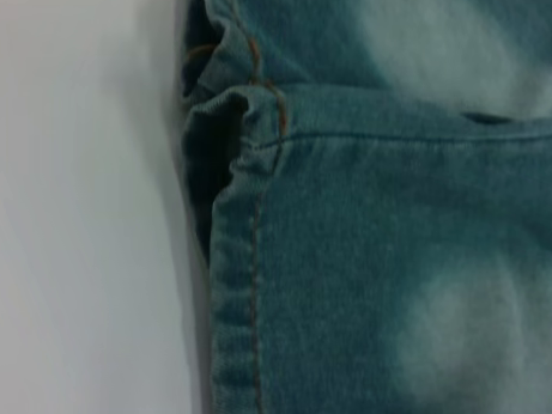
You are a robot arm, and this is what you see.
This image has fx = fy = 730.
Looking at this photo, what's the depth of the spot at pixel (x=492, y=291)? 31.2 cm
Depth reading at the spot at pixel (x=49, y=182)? 18.3 cm
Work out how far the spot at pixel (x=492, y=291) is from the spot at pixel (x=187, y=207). 15.8 cm
